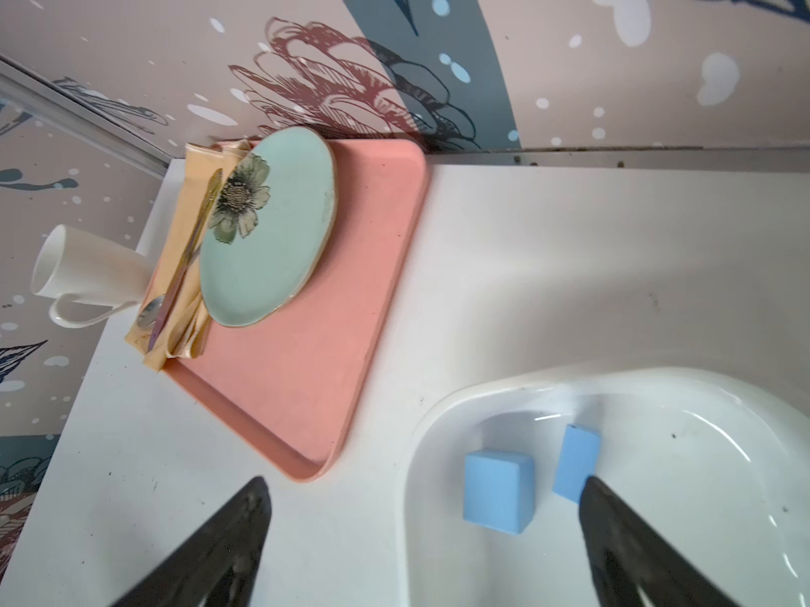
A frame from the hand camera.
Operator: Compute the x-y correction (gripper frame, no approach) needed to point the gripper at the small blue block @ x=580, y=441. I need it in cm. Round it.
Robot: Right: 7 centimetres and down: 4 centimetres.
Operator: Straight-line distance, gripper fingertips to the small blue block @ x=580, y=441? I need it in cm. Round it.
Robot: About 10 centimetres.
